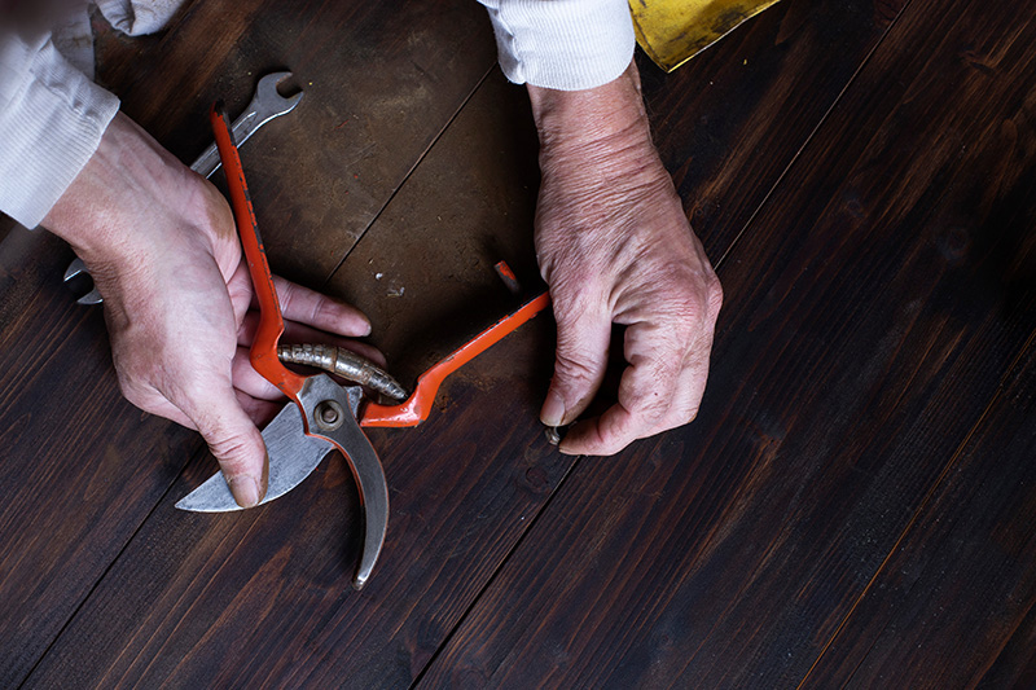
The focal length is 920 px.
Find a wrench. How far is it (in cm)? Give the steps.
Location: (209, 158)
Opposite edges: (77, 300), (289, 75)
Span in the image = sqrt((289 - 77)**2 + (300 - 75)**2) = 309 px
Real span ~ 13.7 cm
Depth = focal length * real span / span in the image = 920 * 13.7 / 309 = 40.8 cm
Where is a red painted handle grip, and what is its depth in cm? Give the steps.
Location: (255, 264)
Opposite edges: (216, 104), (292, 399)
Span in the image = sqrt((292 - 216)**2 + (399 - 104)**2) = 305 px
Real span ~ 12.5 cm
Depth = focal length * real span / span in the image = 920 * 12.5 / 305 = 37.7 cm
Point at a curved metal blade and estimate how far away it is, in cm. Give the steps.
Location: (354, 457)
Opposite edges: (323, 374), (369, 576)
Span in the image = sqrt((369 - 323)**2 + (576 - 374)**2) = 207 px
Real span ~ 8.7 cm
Depth = focal length * real span / span in the image = 920 * 8.7 / 207 = 38.7 cm
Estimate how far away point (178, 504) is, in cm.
39.4
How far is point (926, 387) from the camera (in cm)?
42.1
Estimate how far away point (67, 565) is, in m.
0.406
